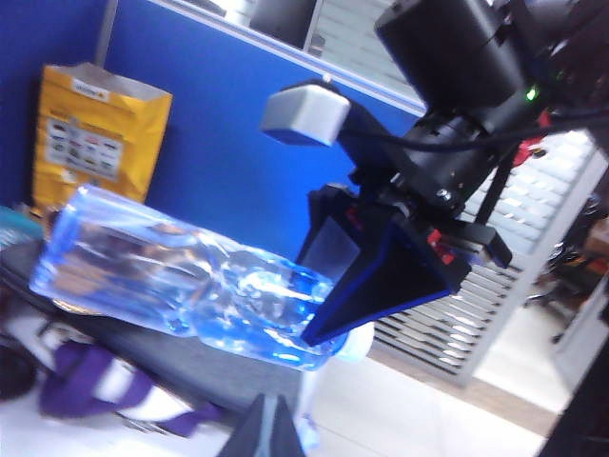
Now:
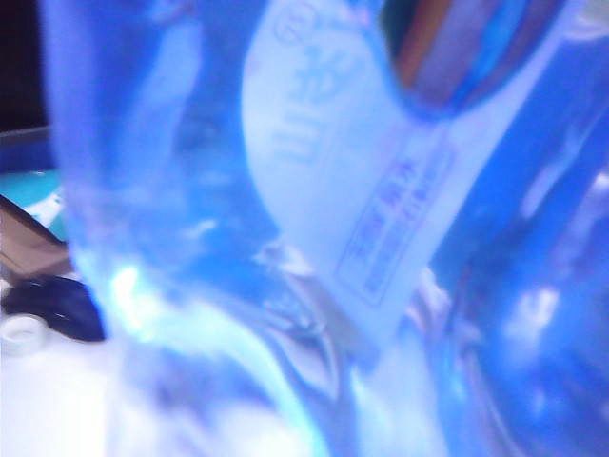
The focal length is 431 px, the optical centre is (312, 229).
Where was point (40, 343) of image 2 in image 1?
out of view
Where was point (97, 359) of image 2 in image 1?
[21, 411]
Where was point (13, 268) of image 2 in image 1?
out of view
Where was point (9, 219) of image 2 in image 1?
out of view
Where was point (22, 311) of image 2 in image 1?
out of view
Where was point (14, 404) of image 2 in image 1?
out of view
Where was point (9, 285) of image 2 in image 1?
out of view
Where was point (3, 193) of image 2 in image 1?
out of view
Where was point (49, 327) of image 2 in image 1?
out of view
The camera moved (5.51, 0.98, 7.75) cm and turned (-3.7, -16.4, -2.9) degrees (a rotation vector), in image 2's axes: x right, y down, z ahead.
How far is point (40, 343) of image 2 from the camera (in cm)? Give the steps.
Same point in image 1: out of view, so can't triangulate
Depth by eye ≈ 45.7 cm
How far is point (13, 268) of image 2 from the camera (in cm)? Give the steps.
Same point in image 1: out of view, so can't triangulate
Depth by eye ≈ 50.4 cm
